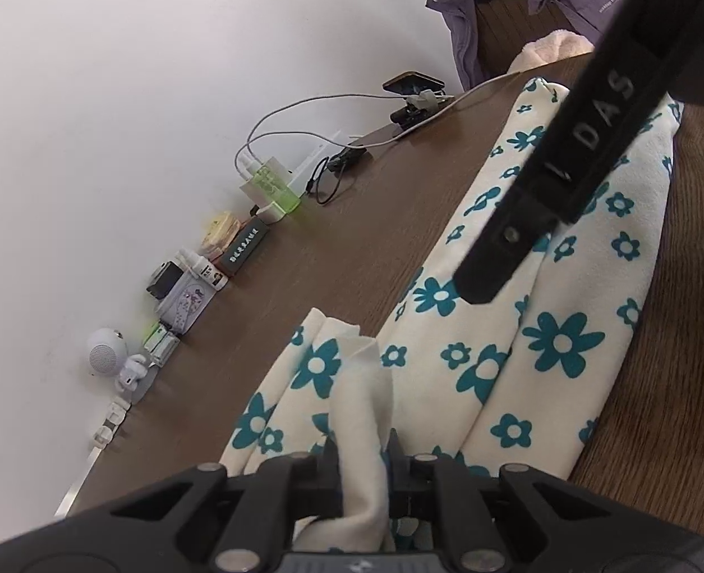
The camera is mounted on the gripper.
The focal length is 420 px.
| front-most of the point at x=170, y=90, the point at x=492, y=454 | the point at x=492, y=454 |
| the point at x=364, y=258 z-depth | 13.8 inches |
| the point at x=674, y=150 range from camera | 7.1 inches |
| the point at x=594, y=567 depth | 1.8 inches |
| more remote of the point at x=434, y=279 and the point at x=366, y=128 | the point at x=366, y=128 |
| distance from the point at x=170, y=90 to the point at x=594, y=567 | 33.8 inches |
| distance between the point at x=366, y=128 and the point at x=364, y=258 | 25.7 inches |
